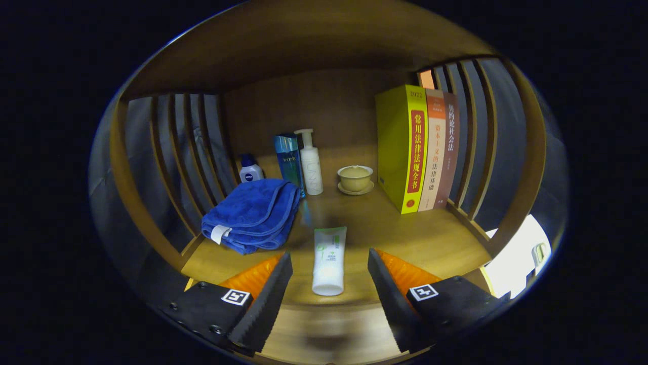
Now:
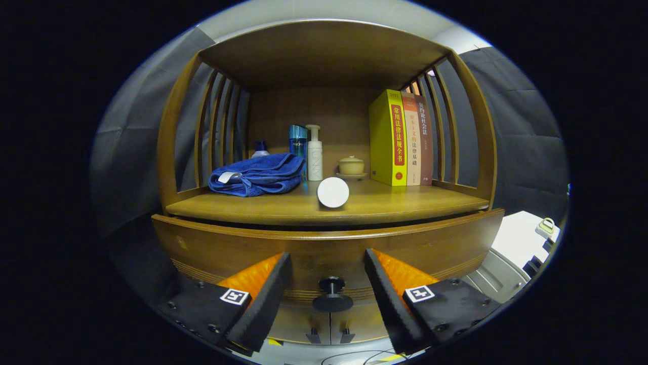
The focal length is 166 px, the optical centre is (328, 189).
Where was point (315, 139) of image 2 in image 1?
[308, 146]
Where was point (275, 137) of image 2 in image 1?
[260, 144]
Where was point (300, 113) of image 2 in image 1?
[287, 112]
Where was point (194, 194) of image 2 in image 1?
[195, 248]
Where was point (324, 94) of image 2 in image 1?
[313, 81]
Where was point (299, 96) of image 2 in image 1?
[282, 88]
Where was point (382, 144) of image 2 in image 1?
[395, 158]
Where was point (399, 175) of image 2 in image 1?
[410, 203]
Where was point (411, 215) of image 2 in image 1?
hidden
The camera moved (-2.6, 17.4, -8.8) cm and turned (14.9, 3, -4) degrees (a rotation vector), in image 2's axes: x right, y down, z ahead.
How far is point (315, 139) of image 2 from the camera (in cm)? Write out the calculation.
Same point in image 1: (308, 146)
Lens distortion: too large to triangulate
Depth by eye ≈ 54.5 cm
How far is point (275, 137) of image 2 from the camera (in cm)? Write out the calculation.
Same point in image 1: (260, 144)
Lens distortion: too large to triangulate
Depth by eye ≈ 56.5 cm
